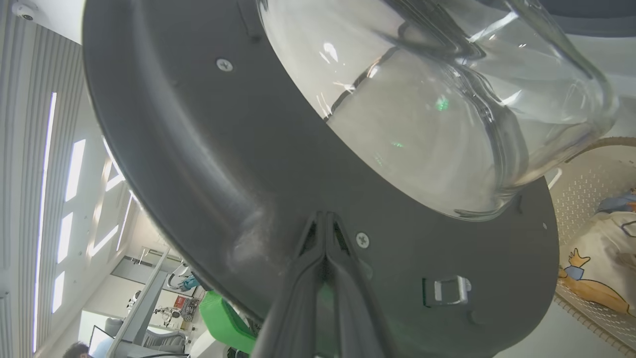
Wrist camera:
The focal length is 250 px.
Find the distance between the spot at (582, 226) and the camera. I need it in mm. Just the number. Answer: 359
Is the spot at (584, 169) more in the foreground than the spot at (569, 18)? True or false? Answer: False
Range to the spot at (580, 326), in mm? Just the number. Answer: 355
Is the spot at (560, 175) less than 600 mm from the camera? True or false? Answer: True
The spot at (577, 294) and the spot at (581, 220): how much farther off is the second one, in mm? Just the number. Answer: 49
